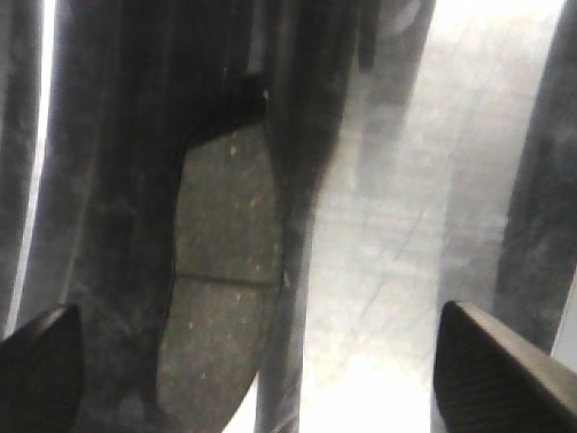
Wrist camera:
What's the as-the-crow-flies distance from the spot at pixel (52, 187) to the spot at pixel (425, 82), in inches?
4.7 inches

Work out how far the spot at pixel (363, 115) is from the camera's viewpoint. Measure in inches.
6.8 inches

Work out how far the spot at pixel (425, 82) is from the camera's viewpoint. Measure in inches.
6.8 inches

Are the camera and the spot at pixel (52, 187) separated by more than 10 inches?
no

